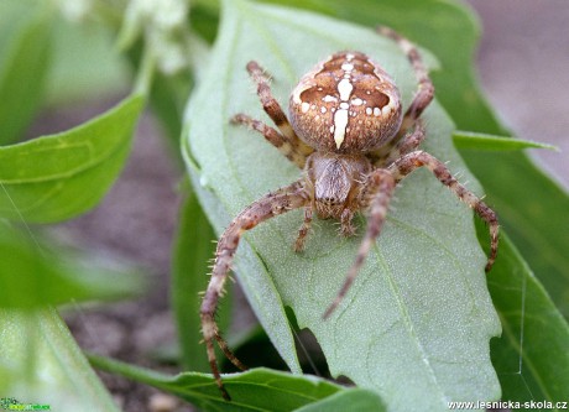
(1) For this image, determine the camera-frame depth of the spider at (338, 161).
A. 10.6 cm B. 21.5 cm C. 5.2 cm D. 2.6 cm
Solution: A.
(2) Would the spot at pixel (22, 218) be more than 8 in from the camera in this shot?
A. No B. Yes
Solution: A.
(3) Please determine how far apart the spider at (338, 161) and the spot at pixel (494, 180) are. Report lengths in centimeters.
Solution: 1.9 cm
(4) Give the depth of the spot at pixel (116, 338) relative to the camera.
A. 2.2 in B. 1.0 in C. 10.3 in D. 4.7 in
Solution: D.
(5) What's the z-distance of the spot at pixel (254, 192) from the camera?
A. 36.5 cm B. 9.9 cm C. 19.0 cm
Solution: B.
